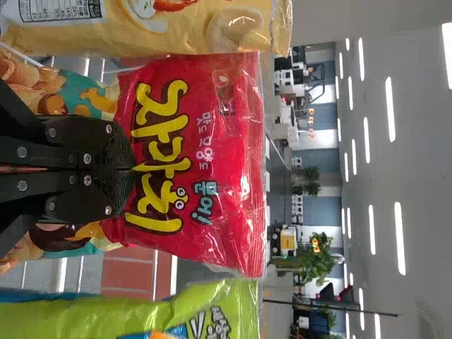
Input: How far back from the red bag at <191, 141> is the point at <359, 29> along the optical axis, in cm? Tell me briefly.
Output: Around 179.3 centimetres deeper.
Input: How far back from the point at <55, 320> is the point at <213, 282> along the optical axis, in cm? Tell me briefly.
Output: Around 5.1 centimetres deeper.
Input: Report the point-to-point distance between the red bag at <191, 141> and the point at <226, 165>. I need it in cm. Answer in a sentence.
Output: The distance is about 2.6 centimetres.
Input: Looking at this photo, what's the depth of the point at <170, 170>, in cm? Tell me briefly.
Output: Somewhere near 16.7 centimetres.
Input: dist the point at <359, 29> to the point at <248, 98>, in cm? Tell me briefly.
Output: About 220.7 centimetres apart.
